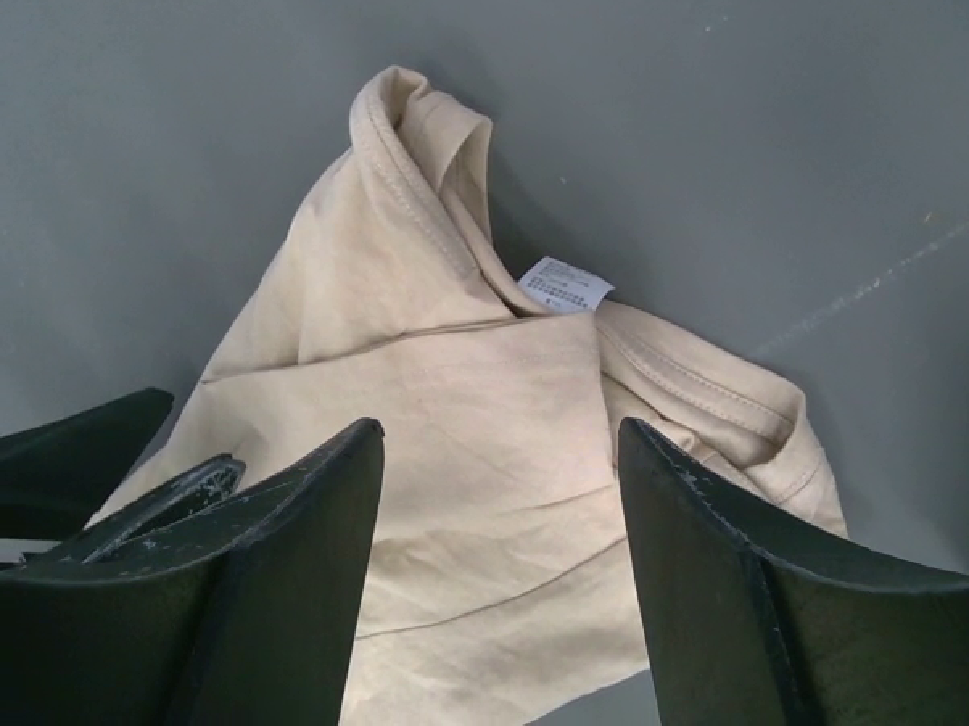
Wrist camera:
Operator: Looking at this wrist camera image, in which direction, left or right, would the tan cloth at (388, 314) have to be shifted to sit in line with the gripper?
Robot: right
Operator: Left or right: which way does the tan cloth at (388, 314) travel to reach the white label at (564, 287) in this shot?
Robot: right
Operator: Will the fingertips go beyond the white label if the gripper is pushed forward 20 cm? Reply YES or NO.
Robot: YES
Operator: Would the gripper's fingertips be past the tan cloth at (388, 314) after a 20 cm push forward? Reply YES or NO.
Robot: YES
